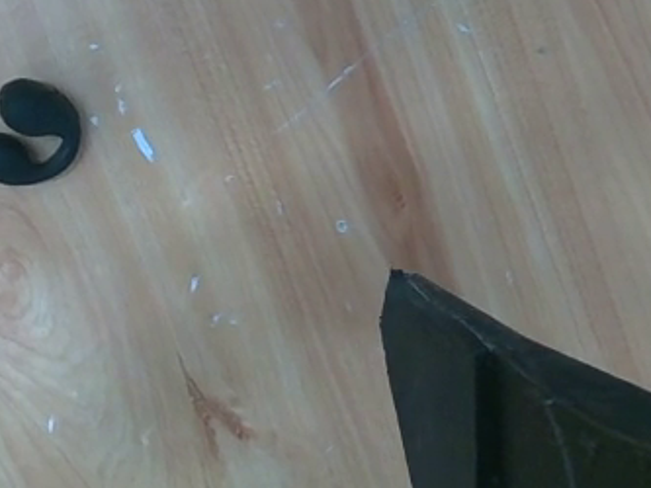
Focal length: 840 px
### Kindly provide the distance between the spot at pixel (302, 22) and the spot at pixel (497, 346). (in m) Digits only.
0.120

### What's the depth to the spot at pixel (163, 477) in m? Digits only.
0.225

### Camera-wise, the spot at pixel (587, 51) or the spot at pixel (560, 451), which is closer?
spot at pixel (560, 451)

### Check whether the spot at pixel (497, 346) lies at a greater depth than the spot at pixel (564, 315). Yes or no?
no

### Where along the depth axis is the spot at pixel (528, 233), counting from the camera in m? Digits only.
0.223

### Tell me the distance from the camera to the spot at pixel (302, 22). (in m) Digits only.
0.204

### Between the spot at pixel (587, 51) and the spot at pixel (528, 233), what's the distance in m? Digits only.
0.047

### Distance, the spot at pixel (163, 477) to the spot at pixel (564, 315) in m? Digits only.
0.113

